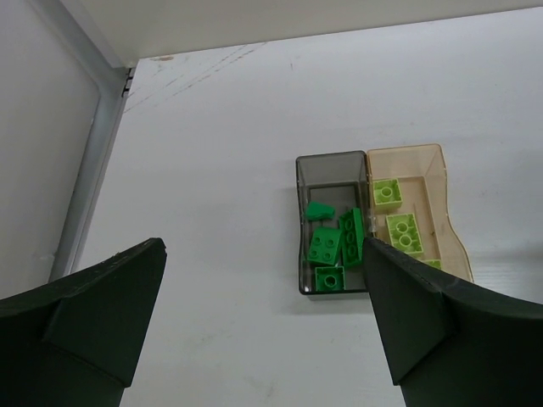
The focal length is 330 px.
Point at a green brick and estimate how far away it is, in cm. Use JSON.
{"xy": [351, 224], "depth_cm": 38.3}
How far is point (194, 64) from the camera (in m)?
0.586
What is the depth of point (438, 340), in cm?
8.1
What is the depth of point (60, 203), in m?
0.564
